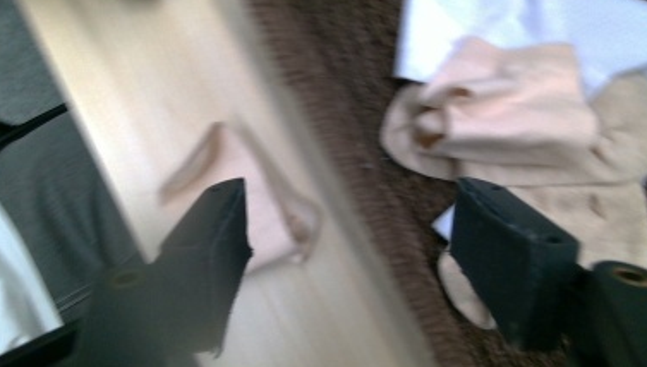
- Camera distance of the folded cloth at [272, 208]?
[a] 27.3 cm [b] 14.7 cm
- [a]
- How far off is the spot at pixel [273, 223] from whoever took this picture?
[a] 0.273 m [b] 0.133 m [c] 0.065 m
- [a]
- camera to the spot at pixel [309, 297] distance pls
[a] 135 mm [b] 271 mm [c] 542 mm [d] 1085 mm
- [b]
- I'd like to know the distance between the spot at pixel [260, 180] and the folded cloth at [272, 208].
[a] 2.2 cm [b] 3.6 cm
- [a]
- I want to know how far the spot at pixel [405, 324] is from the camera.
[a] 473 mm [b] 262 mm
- [b]
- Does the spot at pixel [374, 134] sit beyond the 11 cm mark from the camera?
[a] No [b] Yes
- [b]
